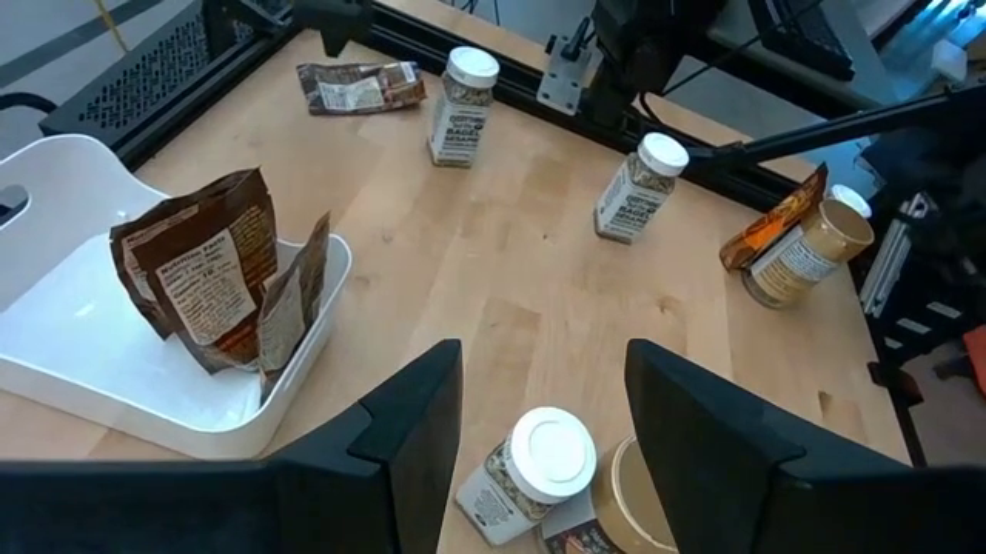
Of the two objects the white tray at (87,360) and the white-topped jar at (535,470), the farther one from the fingertips is the white tray.
Since the dark brown packet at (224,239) won't move, the white-topped jar must go to the left in the image to meet it.
For the white tray at (87,360) versus the dark brown packet in the camera frame, the vertical direction is down.
